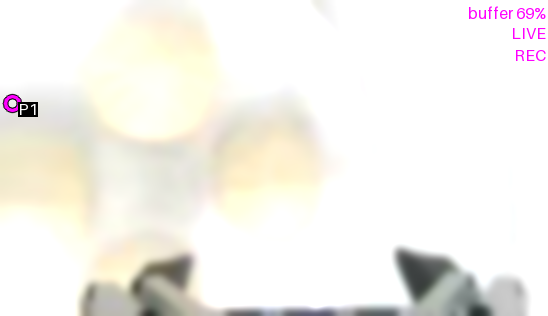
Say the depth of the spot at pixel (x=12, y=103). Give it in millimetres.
287 millimeters from the camera.
